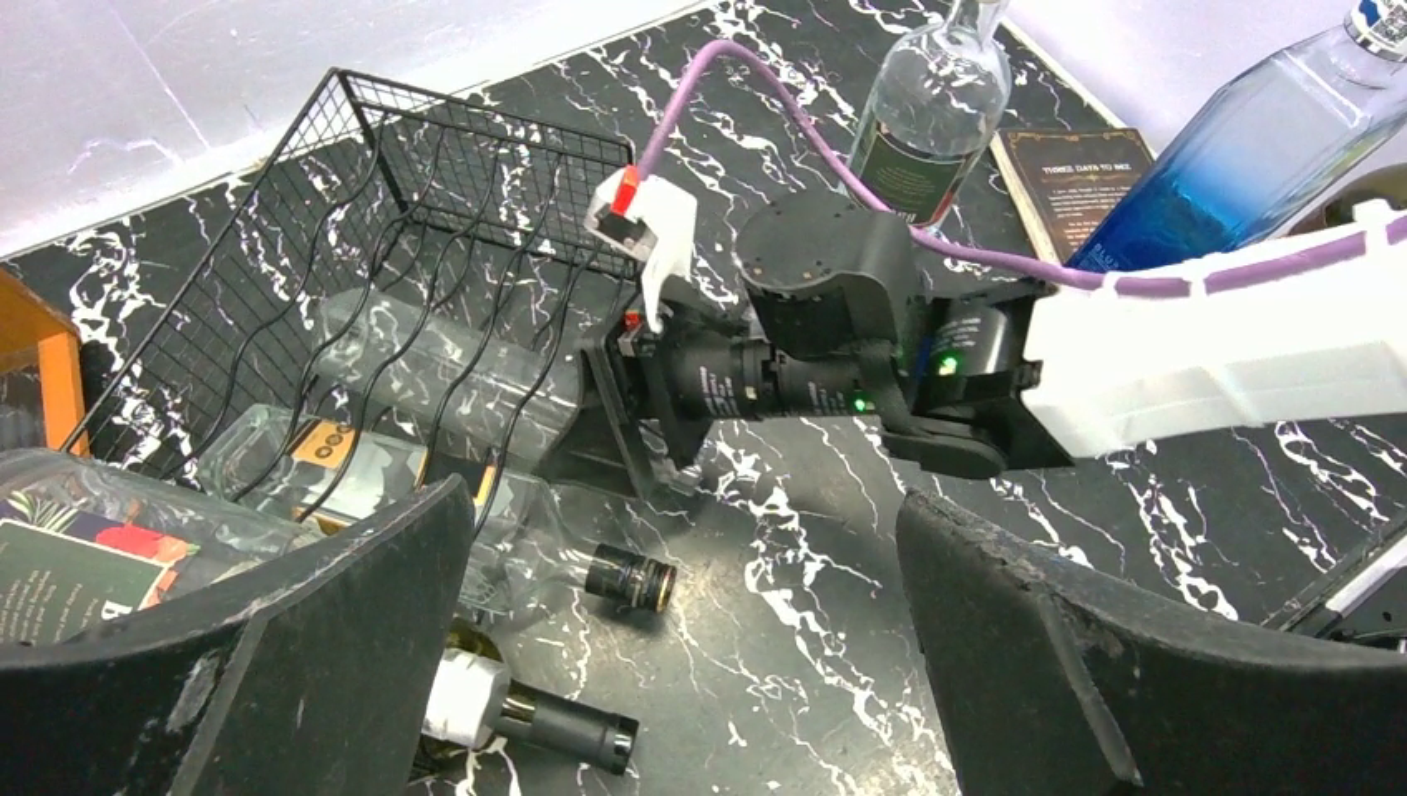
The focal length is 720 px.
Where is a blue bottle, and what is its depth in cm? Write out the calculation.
Location: (1228, 174)
Edge pixels: (1200, 110), (1288, 218)
Apparent size = √((1288 - 1200)² + (218 - 110)²) = 139 px
Actual size ≈ 7.0 cm
Depth = focal length · actual size / apparent size = 720 · 7.0 / 139 = 36.3 cm
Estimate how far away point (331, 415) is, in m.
0.505
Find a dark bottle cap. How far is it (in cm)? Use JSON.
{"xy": [631, 581], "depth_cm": 40.2}
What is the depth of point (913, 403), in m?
0.327
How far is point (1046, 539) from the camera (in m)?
0.498
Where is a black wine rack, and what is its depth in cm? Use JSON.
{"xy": [440, 183], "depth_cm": 60.0}
